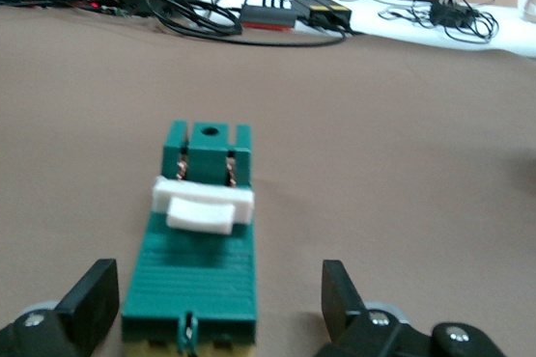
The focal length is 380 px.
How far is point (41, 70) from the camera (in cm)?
35.8
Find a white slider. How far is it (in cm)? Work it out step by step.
Position in the image: (195, 206)
Opposite edges: (153, 200), (252, 214)
Size in pixels = √((252 − 153)² + (214 − 200)²) = 100 px
Physical size ≈ 3.8 cm
Depth = focal length × physical size ÷ size in pixels = 380 × 3.8 ÷ 100 = 14.4 cm
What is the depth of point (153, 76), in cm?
36.8
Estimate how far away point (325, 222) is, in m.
0.20
